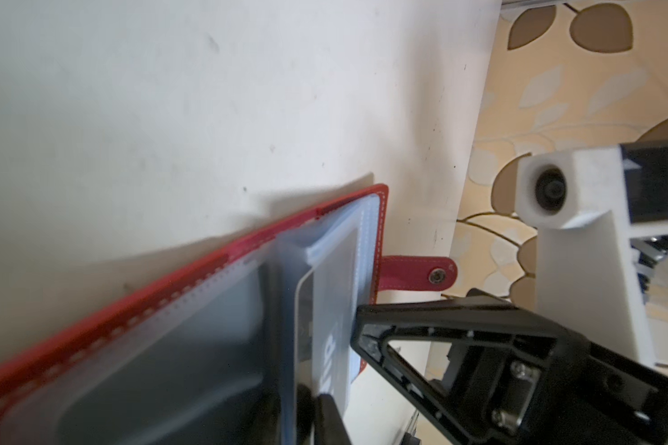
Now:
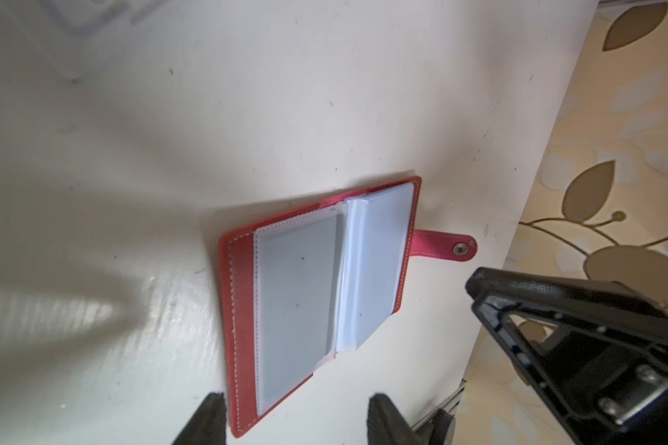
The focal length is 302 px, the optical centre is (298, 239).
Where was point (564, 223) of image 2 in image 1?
[494, 217]
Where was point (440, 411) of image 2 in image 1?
[406, 435]
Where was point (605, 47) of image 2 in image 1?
[509, 47]
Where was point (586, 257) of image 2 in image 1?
[518, 248]
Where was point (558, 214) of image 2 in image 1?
[488, 208]
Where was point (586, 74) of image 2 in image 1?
[496, 72]
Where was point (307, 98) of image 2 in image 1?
[137, 15]
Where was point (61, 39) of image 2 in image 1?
out of view
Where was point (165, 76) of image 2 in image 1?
out of view
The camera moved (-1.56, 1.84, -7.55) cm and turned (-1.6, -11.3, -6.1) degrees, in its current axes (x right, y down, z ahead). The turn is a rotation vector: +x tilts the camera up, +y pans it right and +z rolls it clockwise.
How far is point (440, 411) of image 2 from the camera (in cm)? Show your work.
In image 1: (406, 435)
Lens distortion: small, but non-square pixels can throw off triangulation
Depth by eye ~ 50.1 cm
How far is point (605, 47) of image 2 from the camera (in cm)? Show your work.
In image 1: (509, 47)
Lens distortion: small, but non-square pixels can throw off triangulation
Depth by eye ~ 54.6 cm
